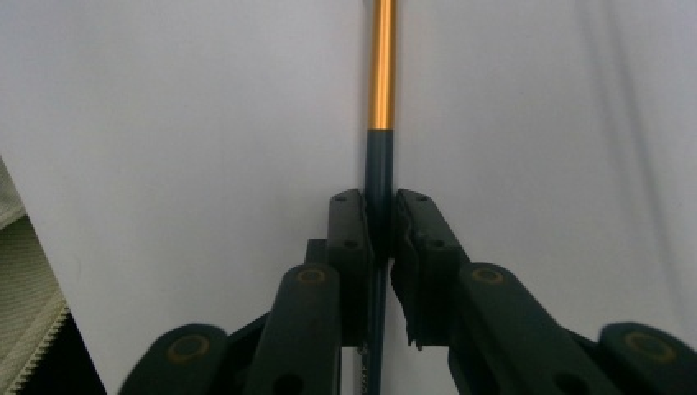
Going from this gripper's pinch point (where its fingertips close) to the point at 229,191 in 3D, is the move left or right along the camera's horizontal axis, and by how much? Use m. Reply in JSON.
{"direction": "left", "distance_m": 0.045}

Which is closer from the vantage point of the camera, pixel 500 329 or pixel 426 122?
pixel 500 329

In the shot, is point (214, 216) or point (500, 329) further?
point (214, 216)

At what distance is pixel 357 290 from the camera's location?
71 millimetres

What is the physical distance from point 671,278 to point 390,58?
4.39 inches

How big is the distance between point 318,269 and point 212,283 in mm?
60

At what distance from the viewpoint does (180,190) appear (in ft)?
0.358

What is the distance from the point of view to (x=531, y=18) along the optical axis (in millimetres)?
102

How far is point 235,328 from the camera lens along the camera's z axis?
0.379 ft

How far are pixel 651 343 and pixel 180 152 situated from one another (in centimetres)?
11.6

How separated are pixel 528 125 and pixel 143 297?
0.131 m

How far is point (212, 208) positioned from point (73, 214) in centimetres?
4.4

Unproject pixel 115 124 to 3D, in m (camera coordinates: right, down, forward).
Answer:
(-0.070, -0.022, 0.106)

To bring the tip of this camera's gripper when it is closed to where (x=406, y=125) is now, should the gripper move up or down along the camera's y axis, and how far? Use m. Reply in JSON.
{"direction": "up", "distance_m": 0.028}

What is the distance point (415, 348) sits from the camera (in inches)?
4.57

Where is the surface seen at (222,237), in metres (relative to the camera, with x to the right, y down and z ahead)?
(-0.039, 0.013, 0.111)

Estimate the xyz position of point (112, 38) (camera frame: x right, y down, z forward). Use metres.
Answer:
(-0.068, -0.046, 0.103)

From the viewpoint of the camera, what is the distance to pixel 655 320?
0.374ft

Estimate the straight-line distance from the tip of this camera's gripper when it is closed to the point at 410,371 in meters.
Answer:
0.052

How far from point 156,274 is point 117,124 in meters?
0.048

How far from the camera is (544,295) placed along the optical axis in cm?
11.3

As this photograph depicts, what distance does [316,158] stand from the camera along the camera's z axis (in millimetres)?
108

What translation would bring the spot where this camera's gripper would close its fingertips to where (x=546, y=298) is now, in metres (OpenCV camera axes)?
(0.055, 0.026, 0.001)

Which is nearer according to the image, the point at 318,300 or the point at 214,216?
the point at 318,300

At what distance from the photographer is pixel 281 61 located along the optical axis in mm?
104
